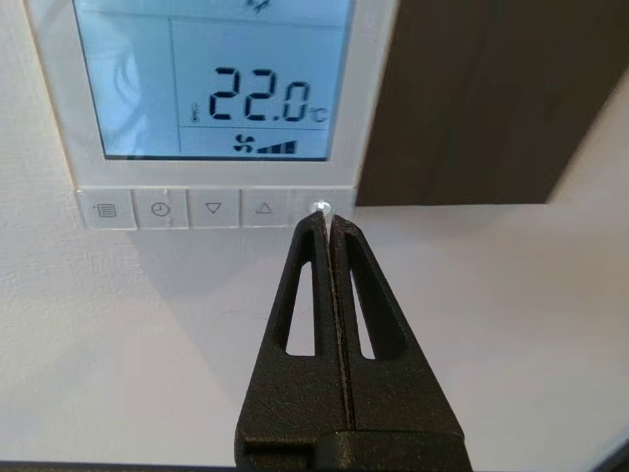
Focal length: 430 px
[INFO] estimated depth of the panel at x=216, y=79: 10.9 centimeters.
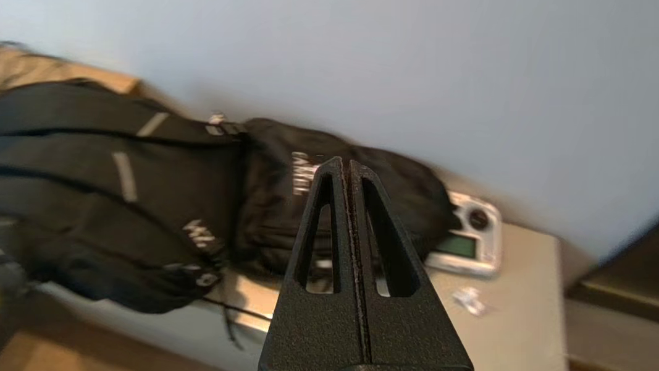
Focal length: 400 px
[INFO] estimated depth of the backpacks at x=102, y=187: 53.5 centimeters.
